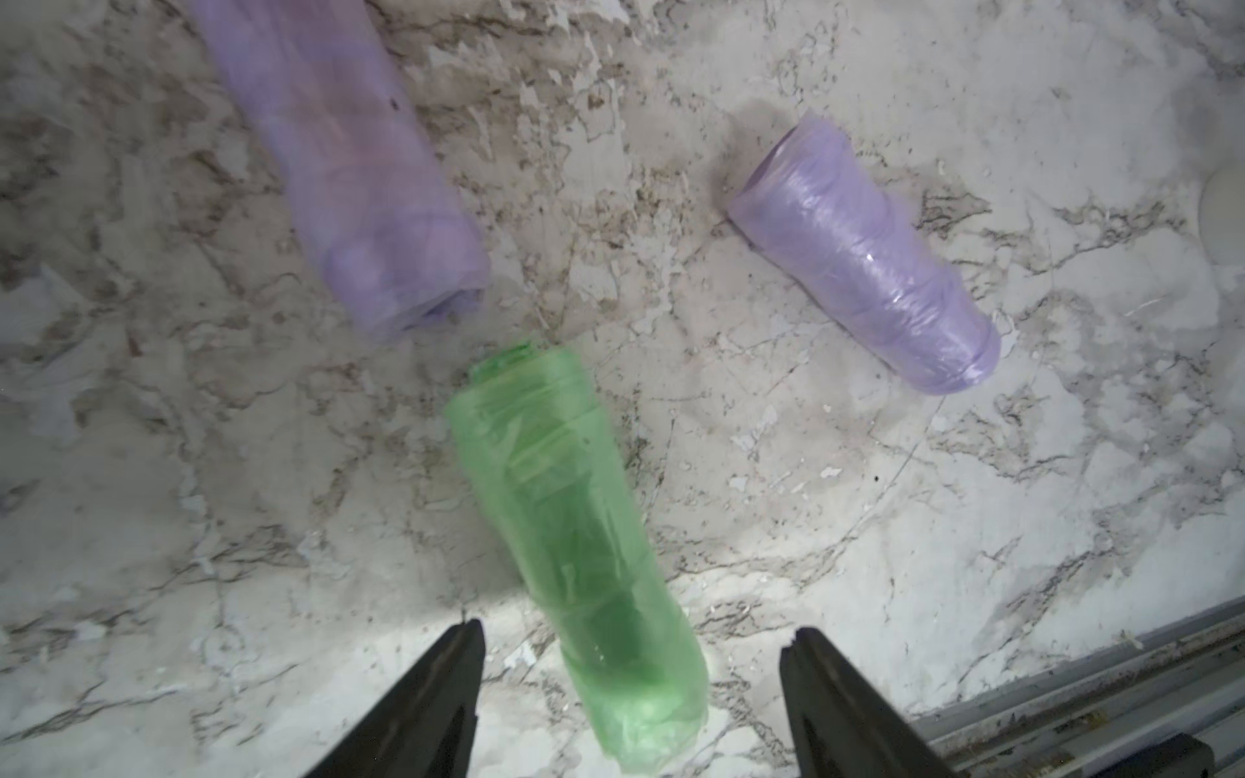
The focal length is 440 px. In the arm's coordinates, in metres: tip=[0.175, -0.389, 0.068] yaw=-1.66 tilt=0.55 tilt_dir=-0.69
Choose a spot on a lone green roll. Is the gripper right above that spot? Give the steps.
Lone green roll: at (567, 540)
Spot straight below the gripper: (603, 600)
Offset right in the image ≈ -0.008 m
Offset up in the image ≈ 0.015 m
Image right, in the arm's axes = (cos(yaw), sin(yaw)) = (cos(-1.66), sin(-1.66)) = (-0.089, -0.996)
Image up, in the arm's axes = (-sin(yaw), cos(yaw)) = (0.996, -0.089)
Move = offset right × image right + offset up × image up = -0.008 × (-0.089, -0.996) + 0.015 × (0.996, -0.089) = (0.016, 0.007) m
Goal = tip + move = (0.175, -0.389) + (0.016, 0.007) = (0.191, -0.382) m
Length of the move = √(0.016² + 0.007²) = 0.017 m
Lined up (within 0.02 m)? 0.017 < 0.02, so yes
